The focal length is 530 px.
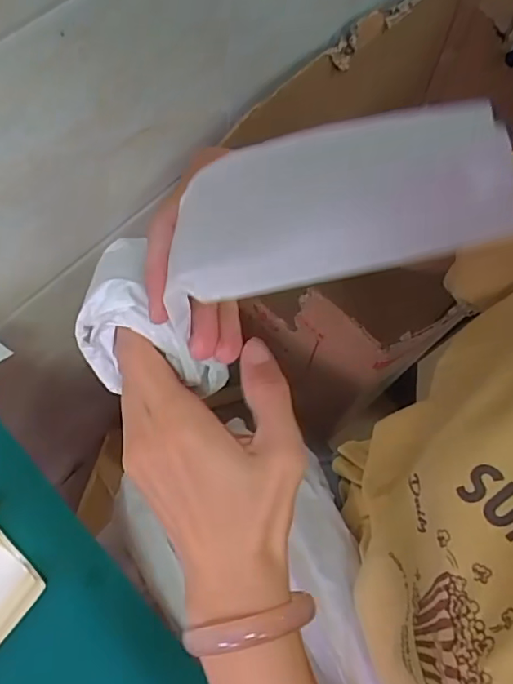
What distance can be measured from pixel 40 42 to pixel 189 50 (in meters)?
0.192

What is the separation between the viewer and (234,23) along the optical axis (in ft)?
1.880

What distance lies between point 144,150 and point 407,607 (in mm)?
523

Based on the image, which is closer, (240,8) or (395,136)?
(395,136)

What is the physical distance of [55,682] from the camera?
39.3 cm

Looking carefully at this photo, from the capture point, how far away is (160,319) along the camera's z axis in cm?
21.6

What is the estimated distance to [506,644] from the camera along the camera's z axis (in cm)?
23.2

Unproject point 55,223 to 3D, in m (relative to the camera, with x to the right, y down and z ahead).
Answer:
(-0.231, -0.136, 0.581)

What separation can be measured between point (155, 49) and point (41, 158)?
0.515 ft

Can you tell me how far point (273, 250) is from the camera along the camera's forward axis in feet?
0.576

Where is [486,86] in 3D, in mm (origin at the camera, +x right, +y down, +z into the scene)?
(404, -454, 935)

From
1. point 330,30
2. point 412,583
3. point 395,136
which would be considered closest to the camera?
point 395,136

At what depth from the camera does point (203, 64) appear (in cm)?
58.5

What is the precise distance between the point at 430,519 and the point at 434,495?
1.4cm

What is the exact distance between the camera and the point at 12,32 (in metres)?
0.379

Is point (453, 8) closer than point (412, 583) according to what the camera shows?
No

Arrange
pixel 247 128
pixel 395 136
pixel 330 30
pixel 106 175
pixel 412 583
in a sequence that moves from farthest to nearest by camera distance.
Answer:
pixel 330 30 > pixel 247 128 > pixel 106 175 > pixel 412 583 > pixel 395 136

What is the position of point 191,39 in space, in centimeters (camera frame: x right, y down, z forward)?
(-6.9, -32.1, 53.5)

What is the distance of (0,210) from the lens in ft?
1.663

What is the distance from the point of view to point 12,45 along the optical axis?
0.385 m

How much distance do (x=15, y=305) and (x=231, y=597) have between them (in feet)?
1.600

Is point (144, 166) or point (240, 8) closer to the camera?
point (240, 8)

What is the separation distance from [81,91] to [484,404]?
426 mm
